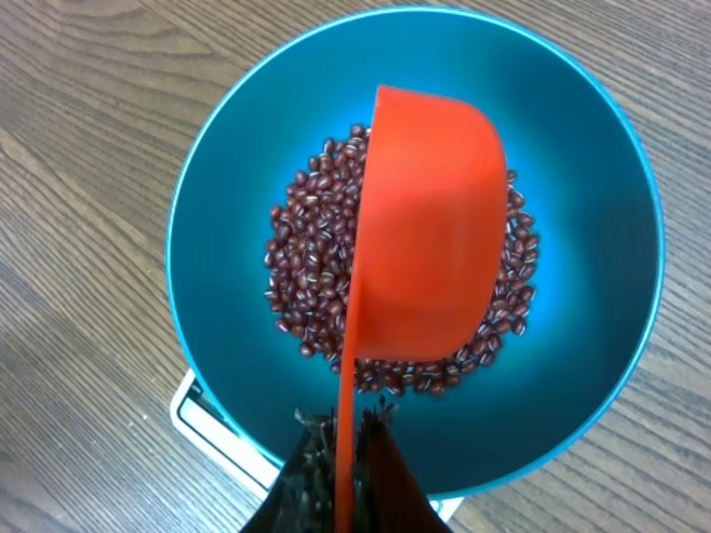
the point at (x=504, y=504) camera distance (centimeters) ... 24
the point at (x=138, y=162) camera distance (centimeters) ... 30
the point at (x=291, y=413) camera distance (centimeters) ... 19
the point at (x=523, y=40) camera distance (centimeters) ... 16
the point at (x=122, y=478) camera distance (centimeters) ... 29
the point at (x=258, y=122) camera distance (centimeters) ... 19
